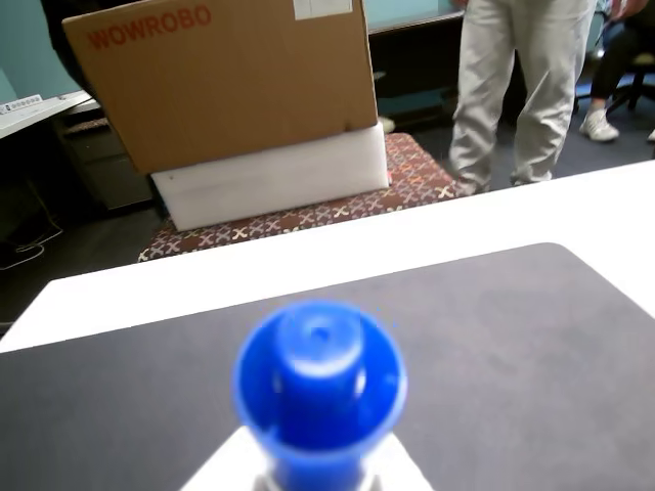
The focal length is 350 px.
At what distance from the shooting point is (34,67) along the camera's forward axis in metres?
2.292

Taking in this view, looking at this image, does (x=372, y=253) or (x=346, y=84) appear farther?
(x=346, y=84)

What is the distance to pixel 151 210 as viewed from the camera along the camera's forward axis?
7.178 feet

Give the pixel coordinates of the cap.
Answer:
(319,382)

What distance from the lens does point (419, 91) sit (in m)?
2.603

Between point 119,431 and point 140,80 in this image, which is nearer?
point 119,431

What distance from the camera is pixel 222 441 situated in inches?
6.11

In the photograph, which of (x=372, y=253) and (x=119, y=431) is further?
(x=372, y=253)

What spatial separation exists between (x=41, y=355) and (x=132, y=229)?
6.597 ft

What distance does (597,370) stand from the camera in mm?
150

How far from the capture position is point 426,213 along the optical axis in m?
0.283

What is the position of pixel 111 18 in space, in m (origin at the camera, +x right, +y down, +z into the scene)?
(-0.286, -0.309, 0.468)

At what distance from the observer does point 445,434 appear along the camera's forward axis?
0.461 feet

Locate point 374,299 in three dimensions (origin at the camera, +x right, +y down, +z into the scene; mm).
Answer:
(29, 29, 210)

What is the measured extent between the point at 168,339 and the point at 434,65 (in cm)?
279.6

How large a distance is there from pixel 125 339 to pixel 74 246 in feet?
7.140

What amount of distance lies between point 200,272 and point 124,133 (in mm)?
409

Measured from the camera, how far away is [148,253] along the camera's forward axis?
0.627 m
